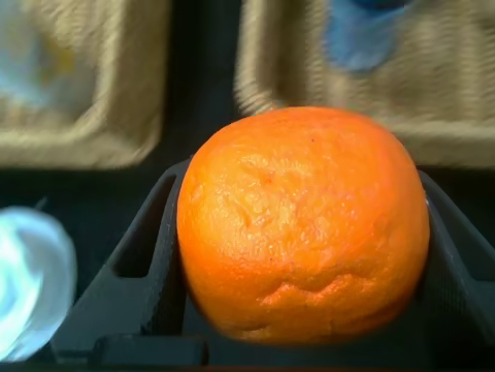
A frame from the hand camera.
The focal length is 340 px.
Judging by the image, how wide do you think the orange at (303, 211) is? [cm] Tell me briefly.
=> The span of the orange at (303, 211) from edge to edge is 6.2 centimetres.
Camera distance of the orange at (303, 211)? [cm] Tell me briefly.
=> The camera is separated from the orange at (303, 211) by 7.1 centimetres.
